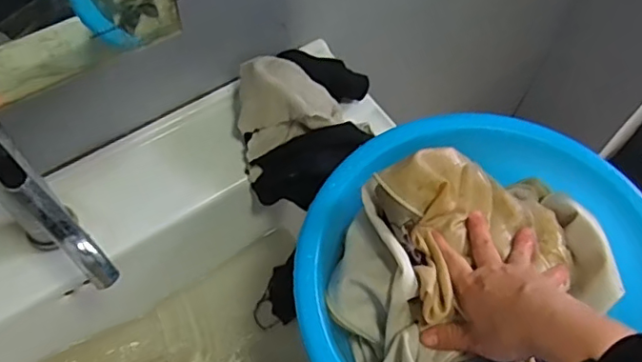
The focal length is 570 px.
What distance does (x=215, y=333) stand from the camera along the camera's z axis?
2.328 ft

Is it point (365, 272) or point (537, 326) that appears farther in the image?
point (365, 272)

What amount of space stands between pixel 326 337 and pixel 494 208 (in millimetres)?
217

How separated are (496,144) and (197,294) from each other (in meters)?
0.410

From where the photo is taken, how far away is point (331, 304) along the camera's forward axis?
20.14 inches

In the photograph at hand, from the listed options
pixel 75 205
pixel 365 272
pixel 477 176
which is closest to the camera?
pixel 365 272

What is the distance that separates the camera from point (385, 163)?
569 mm

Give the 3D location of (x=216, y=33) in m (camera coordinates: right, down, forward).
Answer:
(-0.131, -0.185, 0.718)

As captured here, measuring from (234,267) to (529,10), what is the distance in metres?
0.984

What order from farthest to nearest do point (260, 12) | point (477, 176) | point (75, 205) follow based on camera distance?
1. point (260, 12)
2. point (75, 205)
3. point (477, 176)

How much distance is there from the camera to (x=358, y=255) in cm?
51.1

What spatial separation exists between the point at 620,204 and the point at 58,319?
23.64 inches

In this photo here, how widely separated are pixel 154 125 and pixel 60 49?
1.024ft

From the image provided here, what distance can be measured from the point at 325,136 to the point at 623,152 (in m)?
1.294

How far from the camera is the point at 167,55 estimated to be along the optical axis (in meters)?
0.699

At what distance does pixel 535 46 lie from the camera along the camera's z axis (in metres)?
1.409

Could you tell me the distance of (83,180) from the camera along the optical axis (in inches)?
25.08

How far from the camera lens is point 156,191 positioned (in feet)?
2.192

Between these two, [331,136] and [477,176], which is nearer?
[477,176]

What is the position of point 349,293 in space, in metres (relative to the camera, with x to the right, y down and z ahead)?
(0.025, 0.100, 0.509)

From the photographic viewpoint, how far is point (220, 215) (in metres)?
0.700

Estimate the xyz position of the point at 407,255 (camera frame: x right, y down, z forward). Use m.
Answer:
(0.076, 0.066, 0.504)

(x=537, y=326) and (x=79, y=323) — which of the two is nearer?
(x=537, y=326)
